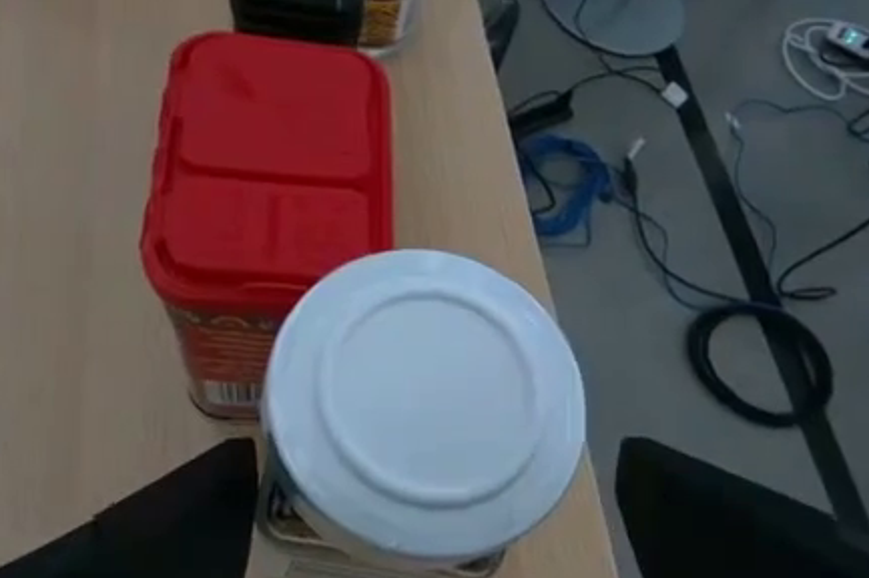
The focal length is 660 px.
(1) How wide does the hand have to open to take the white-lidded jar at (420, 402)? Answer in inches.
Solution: 1.8
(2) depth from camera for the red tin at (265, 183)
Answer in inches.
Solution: 5.1
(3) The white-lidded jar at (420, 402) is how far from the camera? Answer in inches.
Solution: 3.5
